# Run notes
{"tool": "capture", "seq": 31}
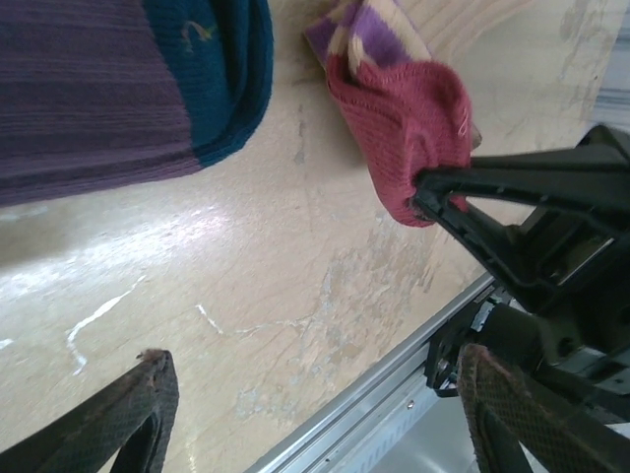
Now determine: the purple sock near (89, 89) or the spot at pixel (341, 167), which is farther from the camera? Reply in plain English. Of the purple sock near (89, 89) and the spot at pixel (341, 167), the one with the larger depth is the spot at pixel (341, 167).
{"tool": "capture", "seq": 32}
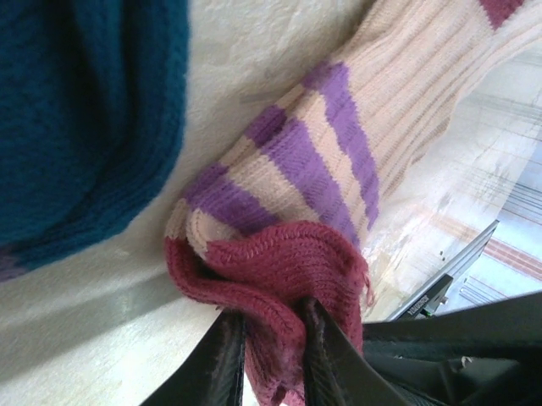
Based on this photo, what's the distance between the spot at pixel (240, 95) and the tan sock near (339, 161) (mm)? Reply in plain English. The straight-line distance between the spot at pixel (240, 95) and the tan sock near (339, 161) is 34 mm.
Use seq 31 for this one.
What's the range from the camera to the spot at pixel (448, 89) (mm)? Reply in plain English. The distance from the camera to the spot at pixel (448, 89) comes out to 130 mm.
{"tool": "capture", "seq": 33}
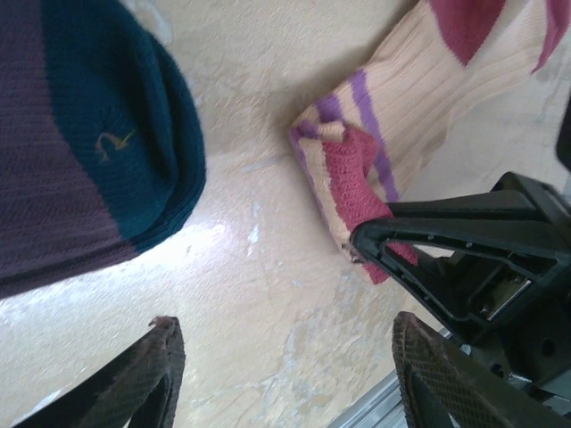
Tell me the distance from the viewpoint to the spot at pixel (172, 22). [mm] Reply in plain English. The scene depth at the spot at pixel (172, 22) is 108 mm.
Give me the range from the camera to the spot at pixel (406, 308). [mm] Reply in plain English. From the viewpoint of this photo, the spot at pixel (406, 308) is 279 mm away.
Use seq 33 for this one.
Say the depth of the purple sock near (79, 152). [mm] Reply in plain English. The purple sock near (79, 152) sits 90 mm from the camera.
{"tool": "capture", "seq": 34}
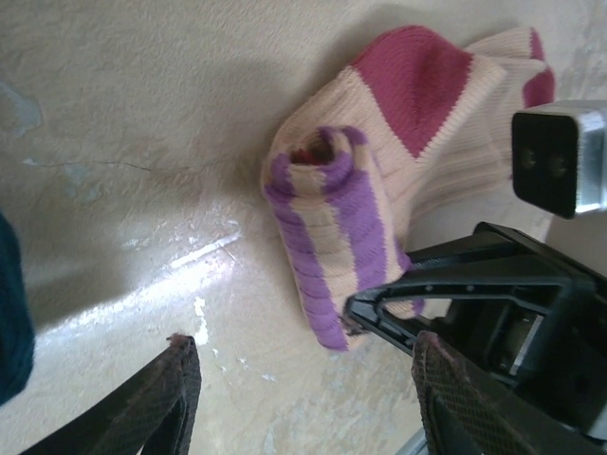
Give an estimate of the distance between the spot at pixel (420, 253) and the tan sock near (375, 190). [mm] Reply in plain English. The Euclidean distance from the spot at pixel (420, 253) to the tan sock near (375, 190) measures 61 mm.
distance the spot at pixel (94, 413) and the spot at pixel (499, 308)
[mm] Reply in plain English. The distance of the spot at pixel (94, 413) from the spot at pixel (499, 308) is about 148 mm.
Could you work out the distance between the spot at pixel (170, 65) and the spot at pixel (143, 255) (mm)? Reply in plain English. The distance of the spot at pixel (170, 65) from the spot at pixel (143, 255) is about 55 mm.
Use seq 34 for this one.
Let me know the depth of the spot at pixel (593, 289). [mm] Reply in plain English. From the lens, the spot at pixel (593, 289) is about 137 mm away.
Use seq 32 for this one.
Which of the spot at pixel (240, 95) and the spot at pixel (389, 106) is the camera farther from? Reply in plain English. Between the spot at pixel (240, 95) and the spot at pixel (389, 106), the object deeper in the scene is the spot at pixel (389, 106).
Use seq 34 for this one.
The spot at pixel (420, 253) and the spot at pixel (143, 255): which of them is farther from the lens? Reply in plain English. Depth comparison of the spot at pixel (420, 253) and the spot at pixel (143, 255): the farther is the spot at pixel (420, 253).
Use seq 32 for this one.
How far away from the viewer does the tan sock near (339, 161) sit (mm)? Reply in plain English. Measured from the camera, the tan sock near (339, 161) is 94 mm away.
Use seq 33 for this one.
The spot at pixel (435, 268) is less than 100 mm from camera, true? No
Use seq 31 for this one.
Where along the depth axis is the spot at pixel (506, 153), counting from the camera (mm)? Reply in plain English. The depth of the spot at pixel (506, 153) is 340 mm.
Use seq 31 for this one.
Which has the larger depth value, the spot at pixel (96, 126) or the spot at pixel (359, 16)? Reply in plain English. As for the spot at pixel (96, 126) and the spot at pixel (359, 16), the farther away is the spot at pixel (359, 16).
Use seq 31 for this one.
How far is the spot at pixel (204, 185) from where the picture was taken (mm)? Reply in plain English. The distance between the lens and the spot at pixel (204, 185) is 141 mm.
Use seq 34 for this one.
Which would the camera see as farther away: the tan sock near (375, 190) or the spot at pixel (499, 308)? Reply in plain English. Of the pair the tan sock near (375, 190) and the spot at pixel (499, 308), the one farther out is the spot at pixel (499, 308).
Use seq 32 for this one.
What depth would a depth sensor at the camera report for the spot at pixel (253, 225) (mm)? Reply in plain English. The distance between the lens and the spot at pixel (253, 225) is 82 mm.
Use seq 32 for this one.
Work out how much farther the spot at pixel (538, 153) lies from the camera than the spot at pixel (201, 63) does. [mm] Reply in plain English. The depth gap between the spot at pixel (201, 63) and the farther spot at pixel (538, 153) is 426 mm.
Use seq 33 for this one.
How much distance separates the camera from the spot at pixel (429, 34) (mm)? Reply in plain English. From the look of it, the spot at pixel (429, 34) is 175 mm from the camera.
